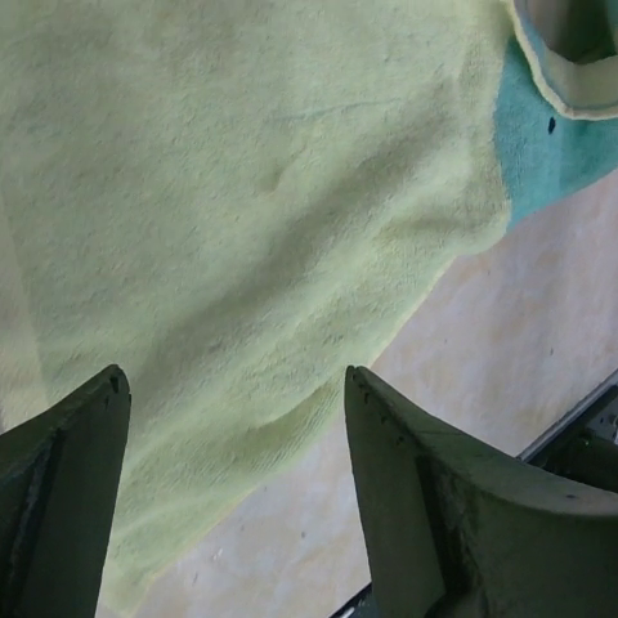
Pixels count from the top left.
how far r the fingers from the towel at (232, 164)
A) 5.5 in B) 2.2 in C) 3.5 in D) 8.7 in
C

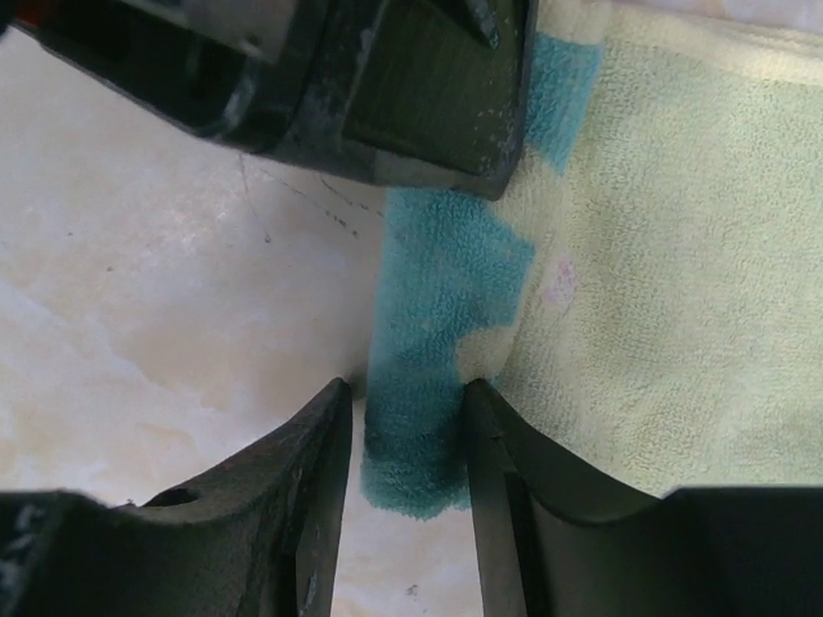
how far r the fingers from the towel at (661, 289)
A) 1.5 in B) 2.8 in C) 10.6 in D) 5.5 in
B

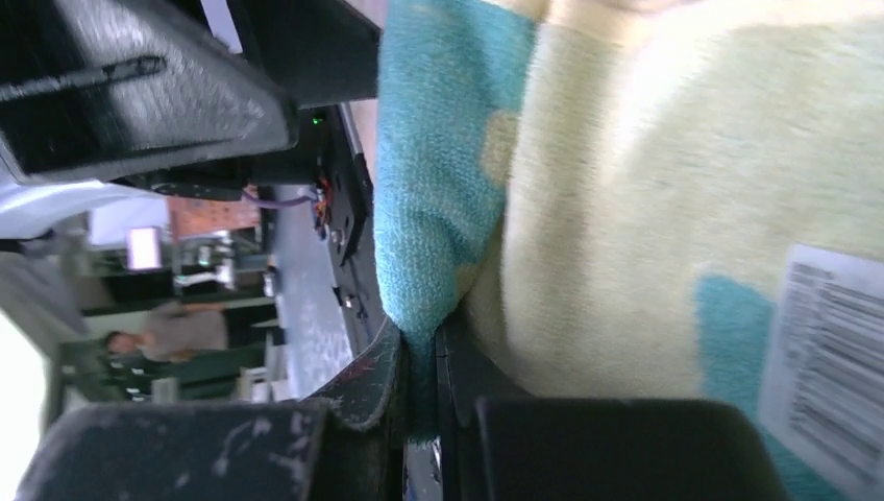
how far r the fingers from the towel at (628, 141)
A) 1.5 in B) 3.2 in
B

